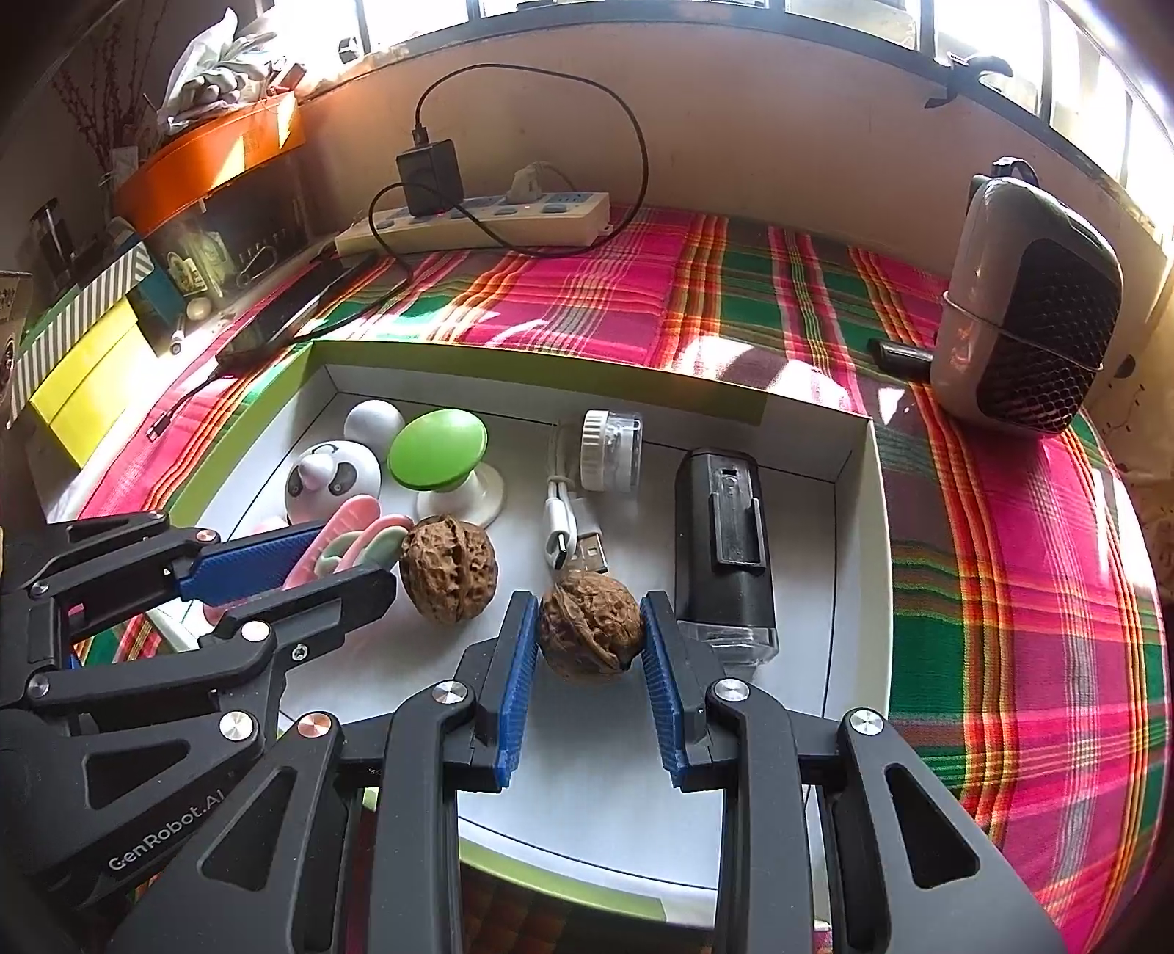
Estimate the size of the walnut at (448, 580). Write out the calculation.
Actual size ≈ 3.1 cm
Endpoints: (448, 516), (448, 624)
Apparent size = 624 − 516 = 108 px
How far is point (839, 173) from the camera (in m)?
0.275
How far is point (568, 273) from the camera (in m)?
0.271
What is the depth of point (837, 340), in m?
0.218
